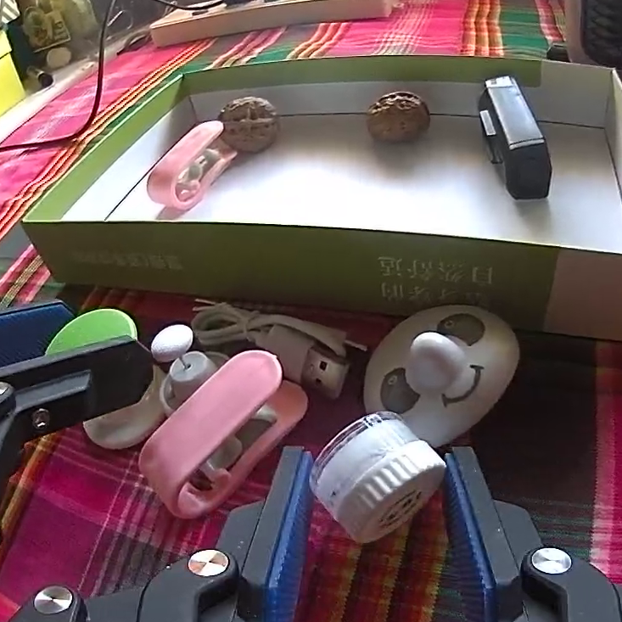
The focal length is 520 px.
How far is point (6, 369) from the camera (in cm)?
10.1
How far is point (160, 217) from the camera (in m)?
0.224
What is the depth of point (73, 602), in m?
0.064
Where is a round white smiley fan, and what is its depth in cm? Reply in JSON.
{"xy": [445, 357], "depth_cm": 12.7}
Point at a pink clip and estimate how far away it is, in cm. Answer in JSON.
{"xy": [215, 434], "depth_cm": 12.2}
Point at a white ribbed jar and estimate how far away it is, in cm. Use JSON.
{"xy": [377, 484], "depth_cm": 10.3}
